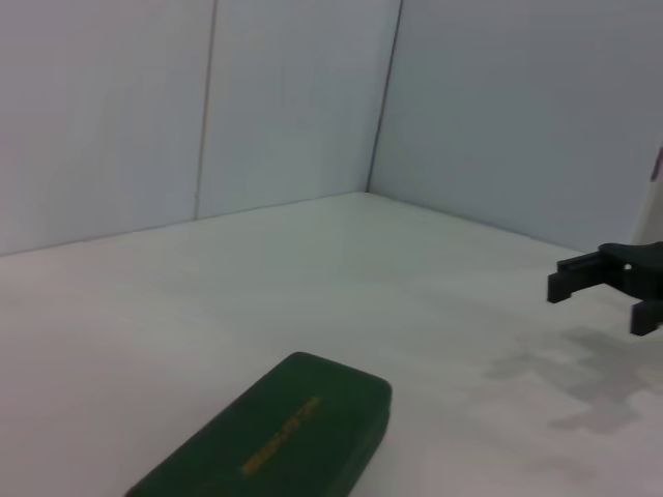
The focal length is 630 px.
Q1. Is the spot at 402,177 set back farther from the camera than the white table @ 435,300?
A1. yes

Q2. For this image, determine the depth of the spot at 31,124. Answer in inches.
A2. 19.6 in

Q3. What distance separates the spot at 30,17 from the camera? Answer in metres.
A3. 0.471 m

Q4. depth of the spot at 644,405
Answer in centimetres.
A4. 45.1 cm

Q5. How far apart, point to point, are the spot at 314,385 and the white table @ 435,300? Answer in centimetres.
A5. 25.5 cm

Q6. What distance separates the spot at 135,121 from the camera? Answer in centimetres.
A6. 58.3 cm

